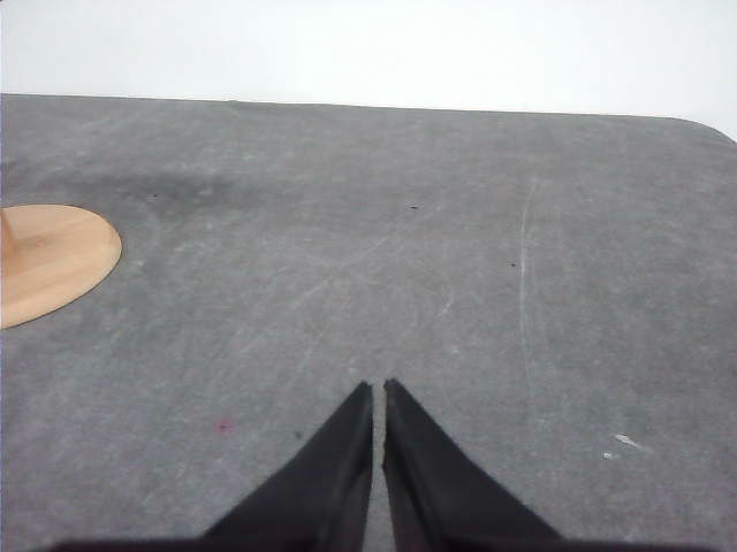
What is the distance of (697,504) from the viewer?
0.737 ft

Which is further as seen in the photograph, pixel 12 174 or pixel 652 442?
pixel 12 174

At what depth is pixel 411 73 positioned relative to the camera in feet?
2.178

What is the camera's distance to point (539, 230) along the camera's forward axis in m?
0.423

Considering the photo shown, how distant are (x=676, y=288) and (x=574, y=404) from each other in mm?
150

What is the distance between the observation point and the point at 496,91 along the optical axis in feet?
2.197

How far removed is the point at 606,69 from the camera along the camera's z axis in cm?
64.7

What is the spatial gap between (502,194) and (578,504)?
0.309m

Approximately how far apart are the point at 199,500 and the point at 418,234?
256mm

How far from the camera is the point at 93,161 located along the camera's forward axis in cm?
51.8

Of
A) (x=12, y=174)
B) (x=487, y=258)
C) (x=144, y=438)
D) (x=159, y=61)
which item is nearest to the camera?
(x=144, y=438)

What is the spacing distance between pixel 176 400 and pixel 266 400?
4.5 centimetres

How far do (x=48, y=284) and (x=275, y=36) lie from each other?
1.474 ft

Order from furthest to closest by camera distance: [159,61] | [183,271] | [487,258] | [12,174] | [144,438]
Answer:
[159,61]
[12,174]
[487,258]
[183,271]
[144,438]

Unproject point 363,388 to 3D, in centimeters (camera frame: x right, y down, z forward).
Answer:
(-0.4, 2.6, 12.0)

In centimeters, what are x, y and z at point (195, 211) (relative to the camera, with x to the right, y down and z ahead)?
(-15.4, -5.3, 43.8)

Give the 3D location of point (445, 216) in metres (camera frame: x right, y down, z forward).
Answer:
(0.056, -0.049, 0.441)

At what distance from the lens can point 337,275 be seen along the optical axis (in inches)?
14.28

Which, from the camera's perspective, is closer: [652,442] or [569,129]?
[652,442]

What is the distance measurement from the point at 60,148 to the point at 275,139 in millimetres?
220

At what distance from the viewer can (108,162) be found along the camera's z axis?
1.692ft

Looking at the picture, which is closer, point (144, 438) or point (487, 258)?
point (144, 438)

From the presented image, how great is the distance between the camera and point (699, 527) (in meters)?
0.216
